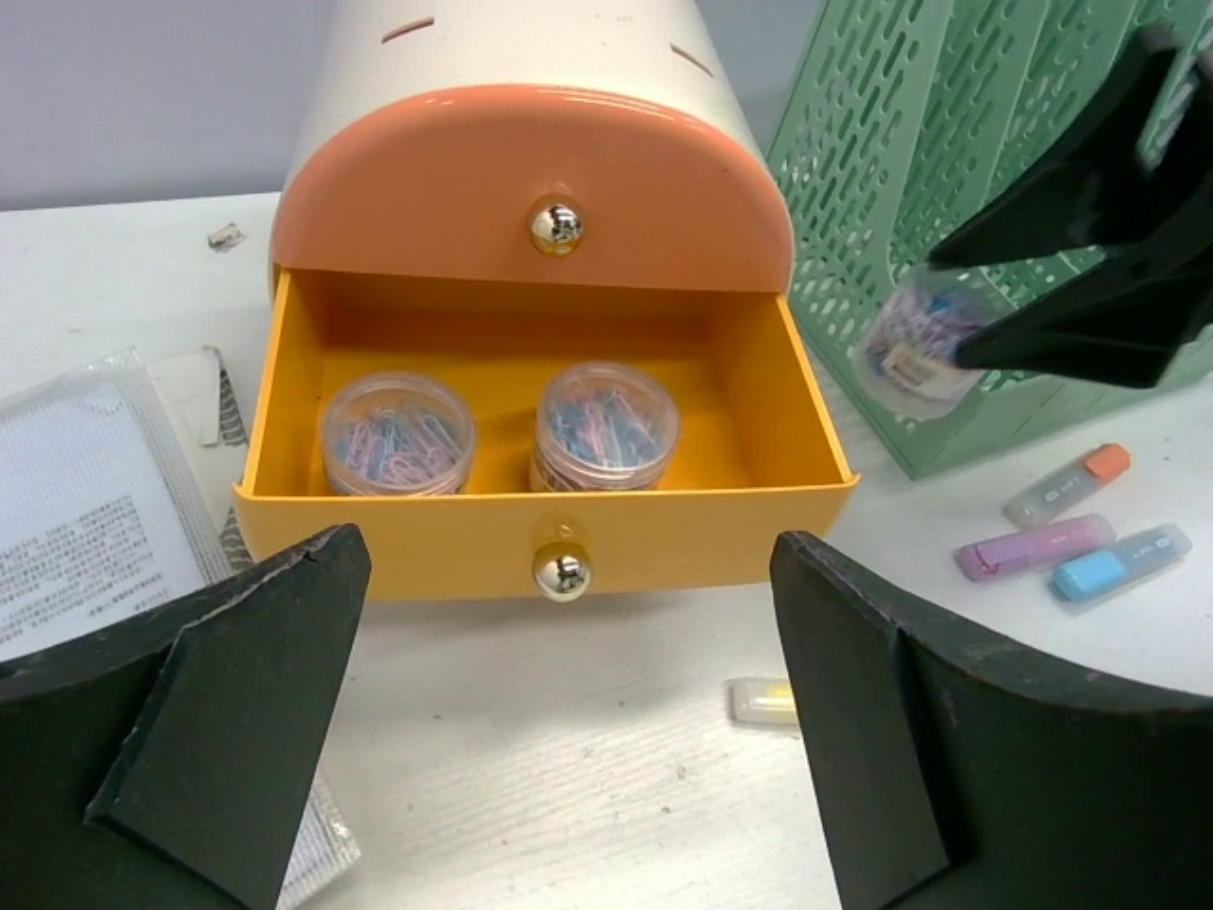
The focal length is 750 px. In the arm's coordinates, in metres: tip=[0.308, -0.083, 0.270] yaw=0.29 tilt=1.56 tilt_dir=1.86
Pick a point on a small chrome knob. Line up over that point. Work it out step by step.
Small chrome knob: at (558, 228)
Spot straight below the gripper: (497, 832)
Error right in the picture ≈ -0.003 m
Error up in the picture ≈ 0.159 m
Picture right, in the arm's axes = (cos(yaw), sin(yaw)) = (cos(0.29), sin(0.29)) = (0.958, 0.286)
Picture up, in the arm's axes = (-sin(yaw), cos(yaw)) = (-0.286, 0.958)
Move = error right · picture right + error up · picture up = -0.003 · (0.958, 0.286) + 0.159 · (-0.286, 0.958) = (-0.048, 0.151) m
Target = tip + move = (0.308, -0.083) + (-0.048, 0.151) = (0.260, 0.068) m
Length of the move = √((-0.048)² + 0.151²) = 0.158 m
Lined up before the move (within 0.02 m)? 0.158 ≥ 0.02, so no
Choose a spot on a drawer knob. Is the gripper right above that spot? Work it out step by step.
Drawer knob: at (561, 573)
Spot straight below the gripper: (497, 832)
Error right in the picture ≈ 0.011 m
Error up in the picture ≈ 0.059 m
Picture right, in the arm's axes = (cos(yaw), sin(yaw)) = (cos(0.29), sin(0.29)) = (0.958, 0.286)
Picture up, in the arm's axes = (-sin(yaw), cos(yaw)) = (-0.286, 0.958)
Move = error right · picture right + error up · picture up = 0.011 · (0.958, 0.286) + 0.059 · (-0.286, 0.958) = (-0.006, 0.060) m
Target = tip + move = (0.308, -0.083) + (-0.006, 0.060) = (0.302, -0.023) m
Length of the move = √((-0.006)² + 0.060²) = 0.060 m
Lined up (within 0.02 m)? 0.060 ≥ 0.02, so no
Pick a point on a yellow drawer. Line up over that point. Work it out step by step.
Yellow drawer: at (760, 469)
Spot straight below the gripper: (497, 832)
Error right in the picture ≈ 0.105 m
Error up in the picture ≈ 0.137 m
Picture right, in the arm's axes = (cos(yaw), sin(yaw)) = (cos(0.29), sin(0.29)) = (0.958, 0.286)
Picture up, in the arm's axes = (-sin(yaw), cos(yaw)) = (-0.286, 0.958)
Move = error right · picture right + error up · picture up = 0.105 · (0.958, 0.286) + 0.137 · (-0.286, 0.958) = (0.061, 0.161) m
Target = tip + move = (0.308, -0.083) + (0.061, 0.161) = (0.369, 0.078) m
Length of the move = √(0.061² + 0.161²) = 0.172 m
Lined up before the move (within 0.02 m)? 0.172 ≥ 0.02, so no
